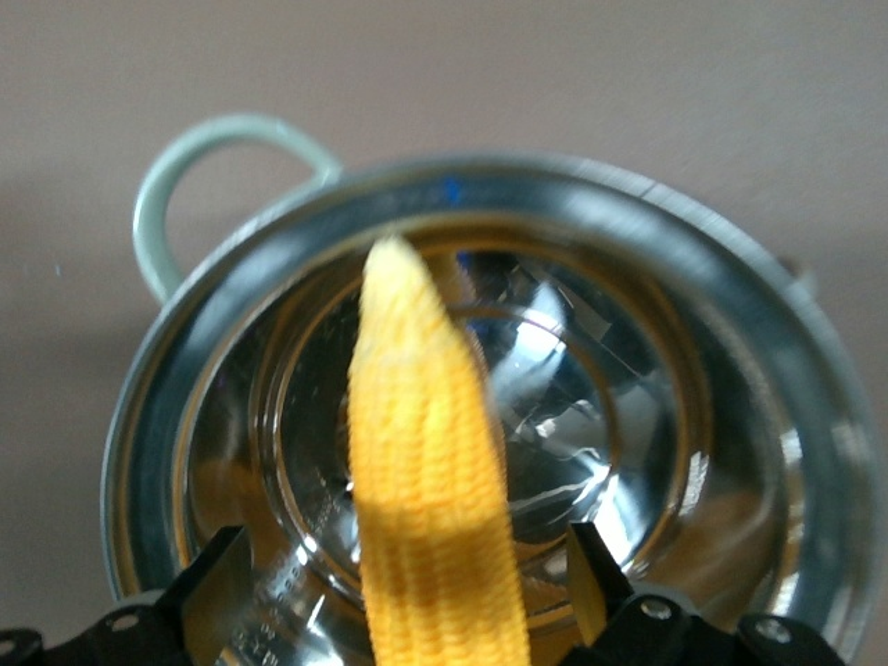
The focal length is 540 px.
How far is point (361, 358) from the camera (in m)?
0.164
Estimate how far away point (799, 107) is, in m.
0.263
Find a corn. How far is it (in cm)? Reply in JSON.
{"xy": [439, 568], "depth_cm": 16.0}
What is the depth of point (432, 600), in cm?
16.1
